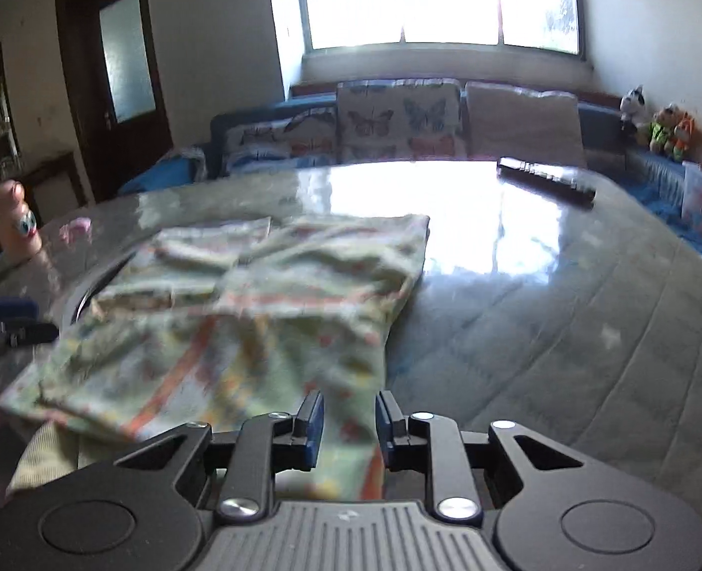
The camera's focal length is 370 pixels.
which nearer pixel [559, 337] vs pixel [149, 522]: pixel [149, 522]
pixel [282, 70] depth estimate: 1.831 m
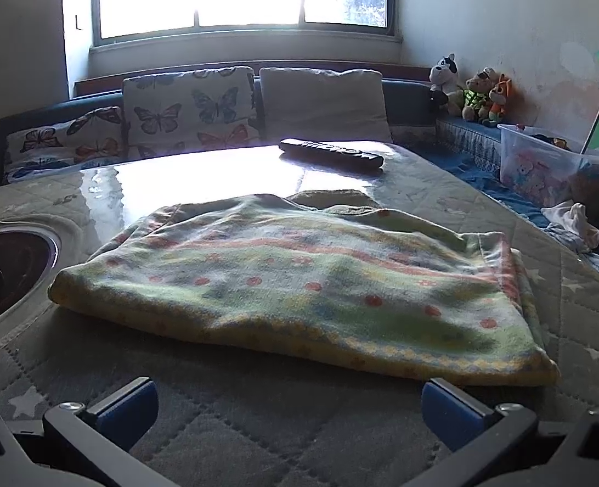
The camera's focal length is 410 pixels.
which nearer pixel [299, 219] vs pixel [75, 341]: pixel [75, 341]
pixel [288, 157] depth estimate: 0.599 m
